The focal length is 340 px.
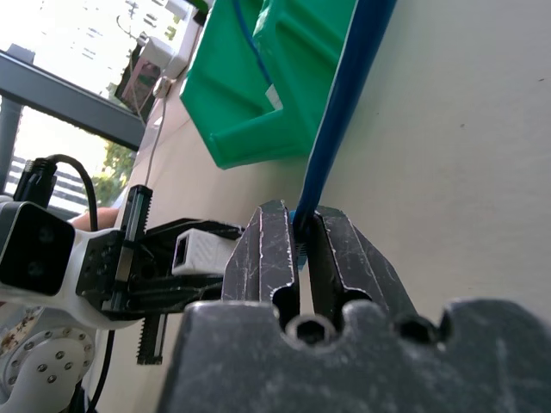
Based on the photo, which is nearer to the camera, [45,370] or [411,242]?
[411,242]

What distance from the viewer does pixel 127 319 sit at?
0.19 m

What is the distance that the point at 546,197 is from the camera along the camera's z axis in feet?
0.37

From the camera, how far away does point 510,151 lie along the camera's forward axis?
129mm

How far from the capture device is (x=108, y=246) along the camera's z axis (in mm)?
187

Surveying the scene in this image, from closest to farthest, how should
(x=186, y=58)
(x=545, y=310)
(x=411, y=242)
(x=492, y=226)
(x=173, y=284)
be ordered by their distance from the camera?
(x=545, y=310) < (x=492, y=226) < (x=411, y=242) < (x=173, y=284) < (x=186, y=58)

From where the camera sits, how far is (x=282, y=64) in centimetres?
17.0

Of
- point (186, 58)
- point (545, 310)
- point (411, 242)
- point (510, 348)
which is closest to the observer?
point (510, 348)

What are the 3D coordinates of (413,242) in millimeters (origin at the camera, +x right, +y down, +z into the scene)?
(64, 16, 149)

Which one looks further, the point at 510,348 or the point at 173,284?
the point at 173,284

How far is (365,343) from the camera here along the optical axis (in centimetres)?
4.8

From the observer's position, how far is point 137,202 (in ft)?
0.66

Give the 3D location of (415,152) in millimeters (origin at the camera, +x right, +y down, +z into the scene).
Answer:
(71, -26, 165)

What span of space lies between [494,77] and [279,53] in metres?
0.10

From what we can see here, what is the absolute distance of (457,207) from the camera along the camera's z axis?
0.14 meters

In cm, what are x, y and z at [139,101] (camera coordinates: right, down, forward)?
(-36.9, -29.6, 96.0)

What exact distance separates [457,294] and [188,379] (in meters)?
0.12

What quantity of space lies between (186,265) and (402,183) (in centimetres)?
11.3

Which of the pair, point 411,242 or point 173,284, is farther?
point 173,284

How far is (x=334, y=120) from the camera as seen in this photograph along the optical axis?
0.07m

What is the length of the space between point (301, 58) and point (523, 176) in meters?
0.12

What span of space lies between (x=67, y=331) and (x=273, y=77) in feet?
0.72

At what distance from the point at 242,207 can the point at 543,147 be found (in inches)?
8.20
